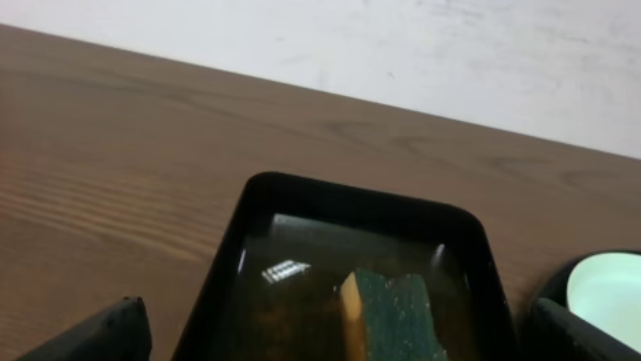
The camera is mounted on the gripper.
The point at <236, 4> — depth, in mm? Its depth is about 557 mm.
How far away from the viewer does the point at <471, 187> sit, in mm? The depth is 465 mm.
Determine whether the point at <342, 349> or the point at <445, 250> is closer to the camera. The point at <342, 349> is in front.
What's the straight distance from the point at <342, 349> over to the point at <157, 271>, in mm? That's roughly 135 mm.
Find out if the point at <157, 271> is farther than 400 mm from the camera no
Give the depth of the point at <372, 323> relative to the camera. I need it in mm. It's about 263 mm away.
